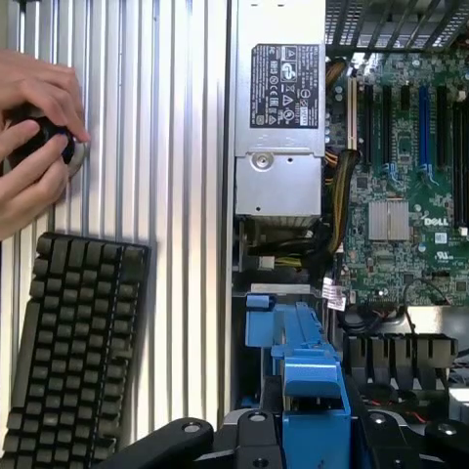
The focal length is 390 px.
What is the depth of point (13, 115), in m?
0.405
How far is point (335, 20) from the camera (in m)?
0.372
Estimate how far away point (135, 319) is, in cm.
41.5
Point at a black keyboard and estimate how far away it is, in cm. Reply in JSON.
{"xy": [88, 285], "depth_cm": 40.8}
